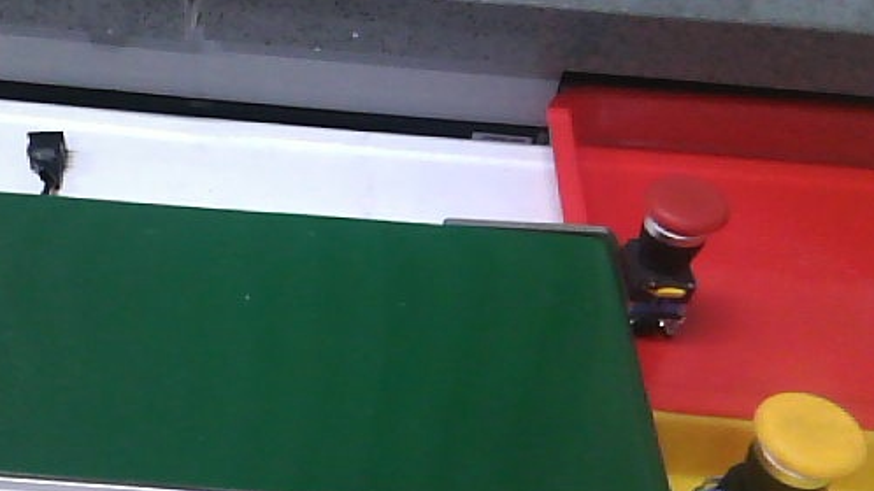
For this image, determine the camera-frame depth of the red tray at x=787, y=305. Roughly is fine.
18 in.

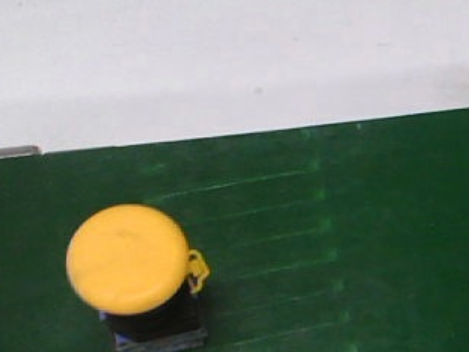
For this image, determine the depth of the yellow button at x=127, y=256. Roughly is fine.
9 in.

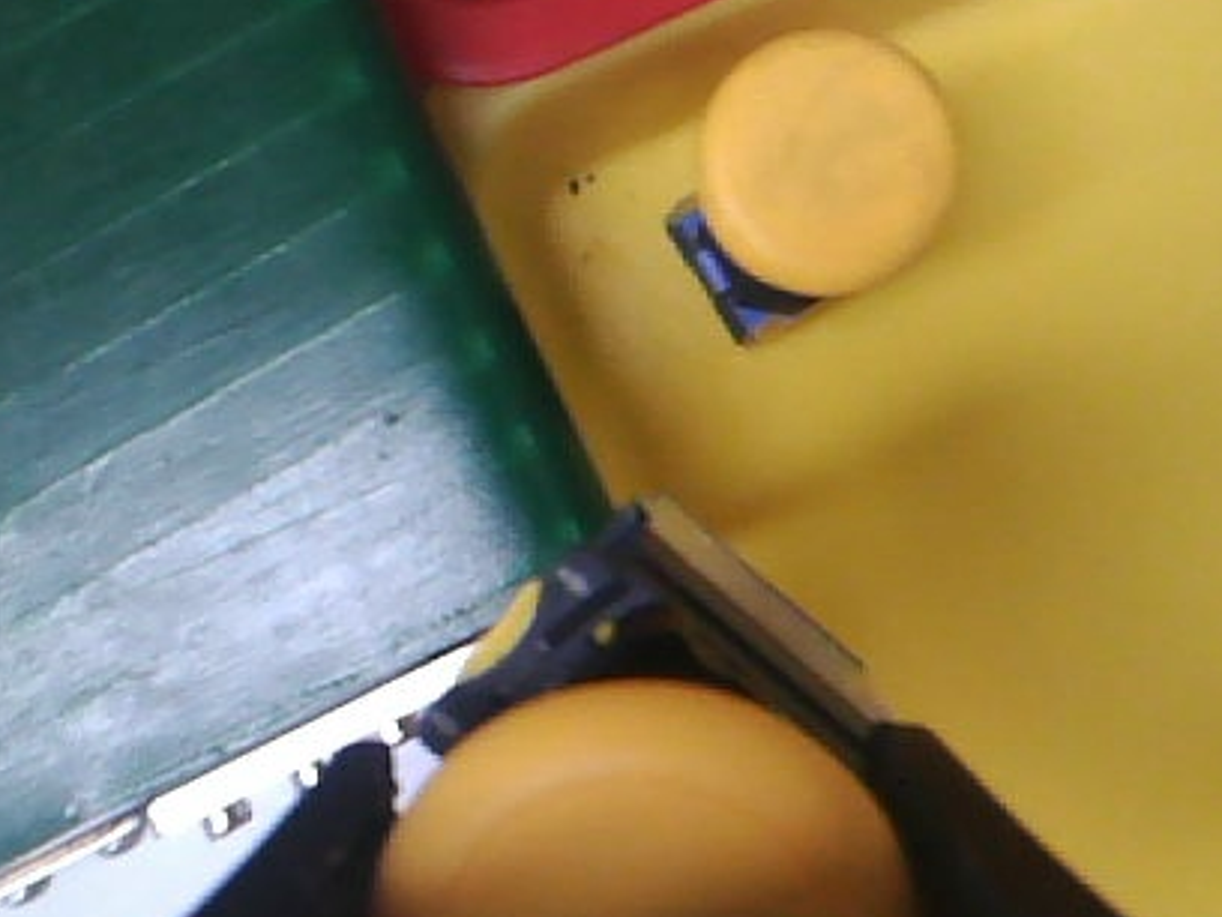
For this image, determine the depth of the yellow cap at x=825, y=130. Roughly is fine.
8 in.

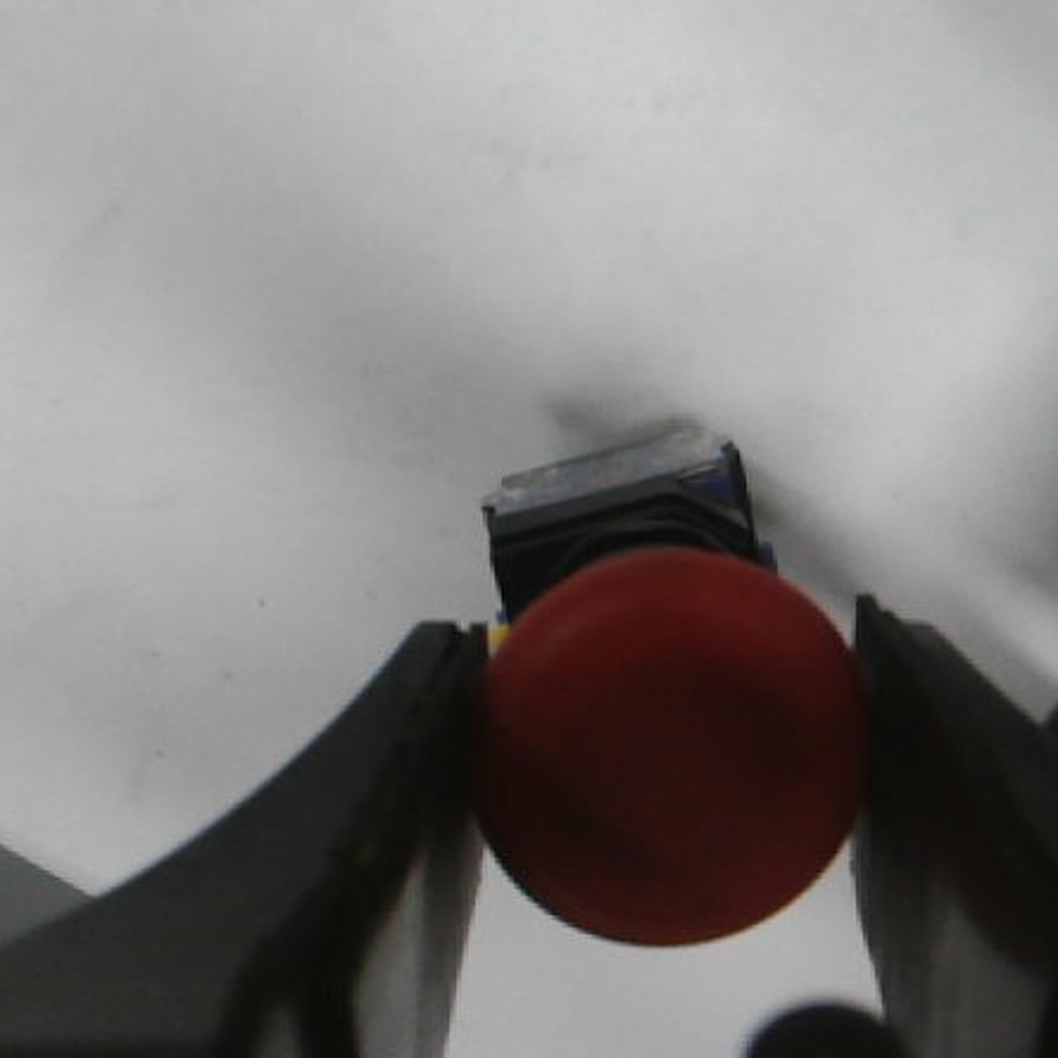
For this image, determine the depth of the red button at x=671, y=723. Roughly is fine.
4 in.

